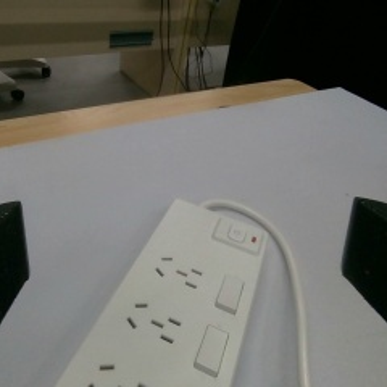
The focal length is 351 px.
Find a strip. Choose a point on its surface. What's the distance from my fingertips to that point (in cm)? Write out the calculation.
Where the fingertips would meet: pixel (178, 216), depth: about 11.4 cm
Strip: pixel (170, 315), depth: about 22.0 cm
Ahead = object depth - fingertip depth = 22.0 - 11.4 = 10.6 cm
Right of the fingertips: about 0.4 cm
Down from the fingertips: about 6.9 cm
Straight-line distance = sqrt(ahead^2 + right^2 + down^2) = sqrt(10.6^2 + 0.4^2 + 6.9^2) = 12.7 cm
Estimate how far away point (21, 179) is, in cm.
34.3
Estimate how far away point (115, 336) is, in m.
0.206
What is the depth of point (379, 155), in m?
0.465
